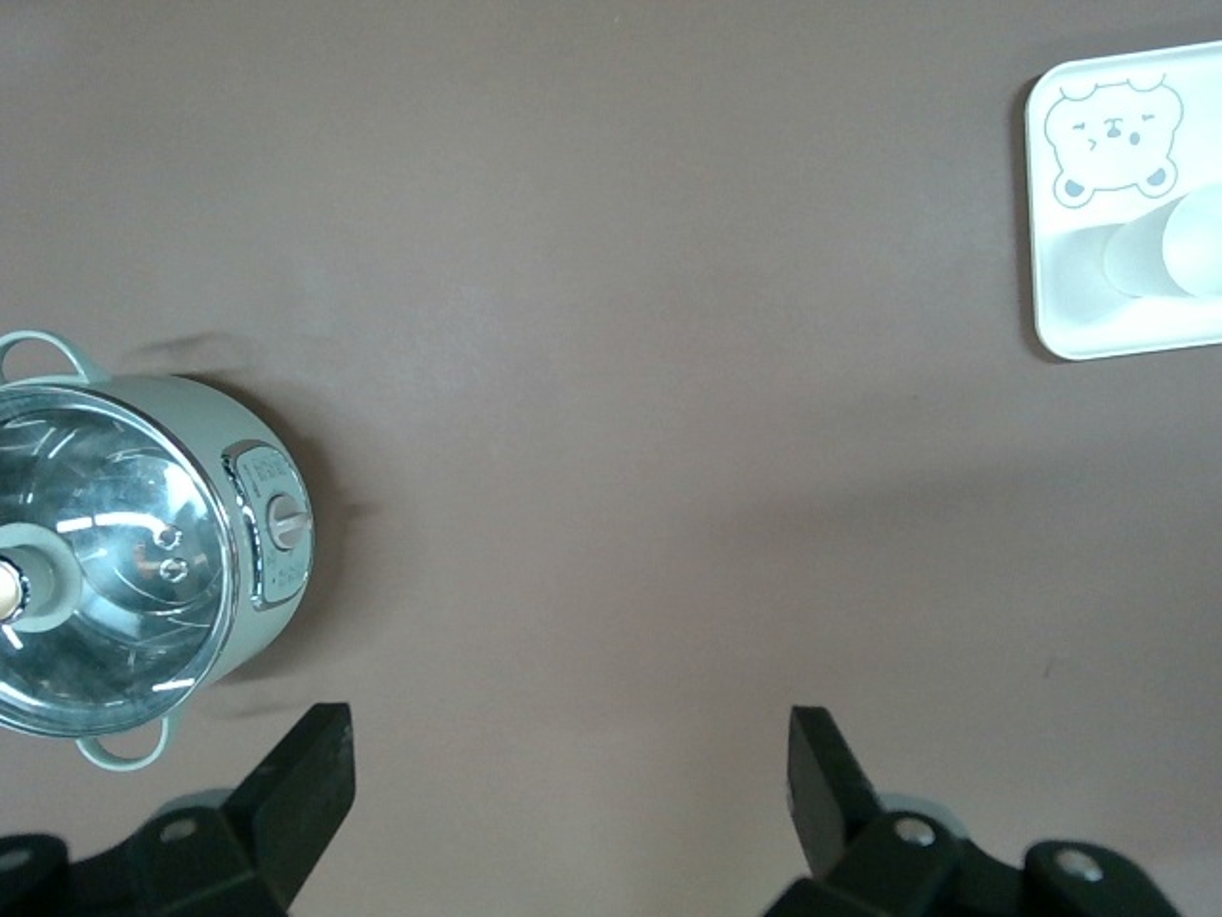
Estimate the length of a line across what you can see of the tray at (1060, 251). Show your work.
True span: about 22.4 cm
Edge pixels: (1122, 56), (1122, 356)
Span in the image = 356 - 56 = 300 px
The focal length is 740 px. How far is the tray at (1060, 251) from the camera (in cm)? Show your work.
Depth = focal length * true span / span in the image = 740 * 22.4 / 300 = 55.3 cm
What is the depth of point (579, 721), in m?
0.636
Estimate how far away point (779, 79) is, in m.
0.564
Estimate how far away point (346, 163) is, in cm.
58.1
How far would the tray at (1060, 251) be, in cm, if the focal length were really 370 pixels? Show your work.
Depth = focal length * true span / span in the image = 370 * 22.4 / 300 = 27.6 cm
